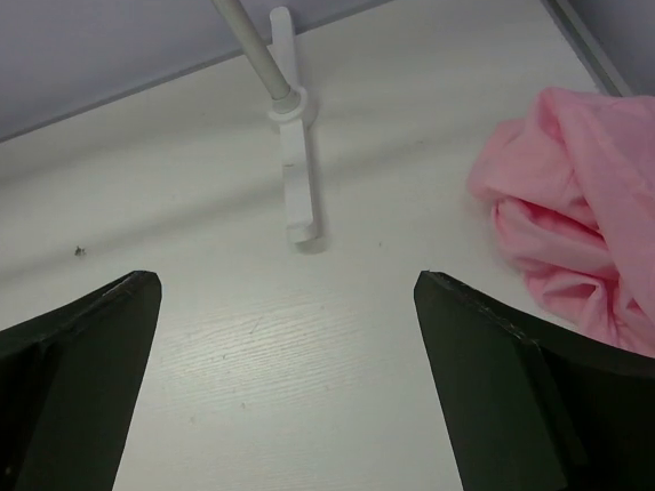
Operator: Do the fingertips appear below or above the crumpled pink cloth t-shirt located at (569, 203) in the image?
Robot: below
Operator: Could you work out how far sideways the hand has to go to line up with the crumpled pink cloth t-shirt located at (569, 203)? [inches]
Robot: right 8.6 inches
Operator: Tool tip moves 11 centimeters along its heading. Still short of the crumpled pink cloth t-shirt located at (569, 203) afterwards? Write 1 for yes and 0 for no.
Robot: 1
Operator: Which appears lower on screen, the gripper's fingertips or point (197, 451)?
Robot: point (197, 451)
